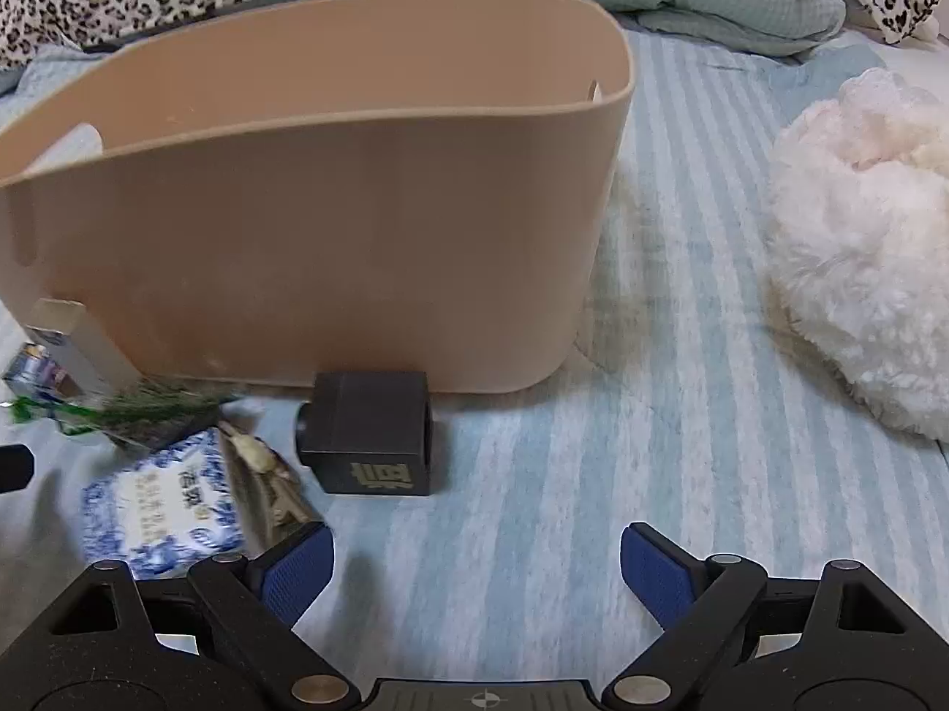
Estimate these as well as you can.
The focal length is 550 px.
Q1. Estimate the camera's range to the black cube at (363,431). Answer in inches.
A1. 6.6 in

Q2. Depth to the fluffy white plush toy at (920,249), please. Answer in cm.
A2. 15.9 cm

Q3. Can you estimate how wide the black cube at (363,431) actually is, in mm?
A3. 44 mm

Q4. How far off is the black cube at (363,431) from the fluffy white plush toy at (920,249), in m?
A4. 0.221 m

